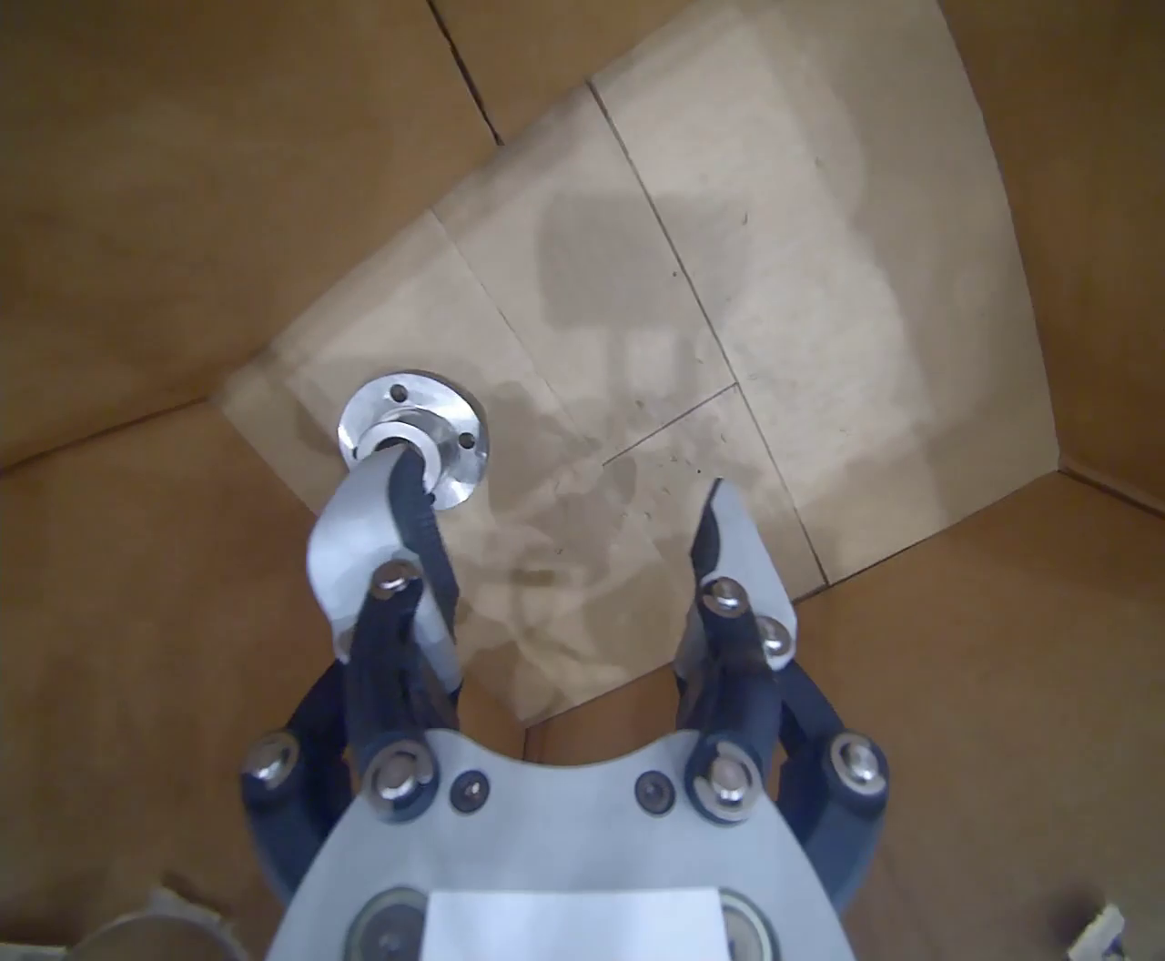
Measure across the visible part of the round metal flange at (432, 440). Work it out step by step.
Real size ~ 5.6 cm
Edge pixels: (348, 401), (485, 465)
Apparent size = sqrt((485 - 348)**2 + (465 - 401)**2) = 151 px
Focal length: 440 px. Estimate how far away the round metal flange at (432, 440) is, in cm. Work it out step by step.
Distance = focal length * real size / apparent size = 440 * 5.6 / 151 = 16.3 cm
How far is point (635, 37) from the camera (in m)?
0.117
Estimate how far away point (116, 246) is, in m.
0.076
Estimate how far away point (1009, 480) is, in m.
0.183
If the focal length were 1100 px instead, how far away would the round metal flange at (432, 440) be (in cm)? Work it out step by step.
Distance = focal length * real size / apparent size = 1100 * 5.6 / 151 = 40.8 cm
